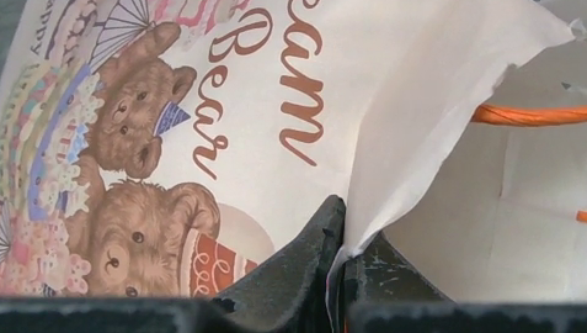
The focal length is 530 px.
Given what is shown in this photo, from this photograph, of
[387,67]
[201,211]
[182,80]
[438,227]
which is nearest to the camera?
[387,67]

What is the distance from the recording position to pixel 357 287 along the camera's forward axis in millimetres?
85

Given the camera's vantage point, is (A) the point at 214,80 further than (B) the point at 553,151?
No

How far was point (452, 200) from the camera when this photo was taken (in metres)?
0.277

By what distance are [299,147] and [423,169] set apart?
2.42 inches

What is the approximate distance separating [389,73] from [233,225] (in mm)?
73

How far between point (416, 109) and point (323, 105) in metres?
0.040

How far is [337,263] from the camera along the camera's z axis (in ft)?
0.321

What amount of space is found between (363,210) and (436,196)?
0.533ft

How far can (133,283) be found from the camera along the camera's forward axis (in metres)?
0.201

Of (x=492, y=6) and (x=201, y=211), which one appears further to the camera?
(x=201, y=211)

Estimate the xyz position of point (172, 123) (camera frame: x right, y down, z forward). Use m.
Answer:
(-0.044, -0.016, 0.207)

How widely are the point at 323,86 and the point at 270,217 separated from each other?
4.6 cm

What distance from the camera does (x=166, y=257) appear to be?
0.196 m

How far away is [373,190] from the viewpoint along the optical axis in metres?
0.132

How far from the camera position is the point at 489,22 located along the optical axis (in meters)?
0.141

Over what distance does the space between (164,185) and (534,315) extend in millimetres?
180

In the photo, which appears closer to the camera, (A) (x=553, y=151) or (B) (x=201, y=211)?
(B) (x=201, y=211)

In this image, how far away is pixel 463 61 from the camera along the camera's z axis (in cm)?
14.0

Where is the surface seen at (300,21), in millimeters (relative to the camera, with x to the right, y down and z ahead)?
(3, -50, 185)

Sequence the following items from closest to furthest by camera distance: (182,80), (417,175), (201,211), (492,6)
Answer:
(417,175) < (492,6) < (201,211) < (182,80)

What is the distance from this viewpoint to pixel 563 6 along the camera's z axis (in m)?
0.347

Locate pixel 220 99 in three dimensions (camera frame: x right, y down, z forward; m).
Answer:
(-0.025, -0.024, 0.197)
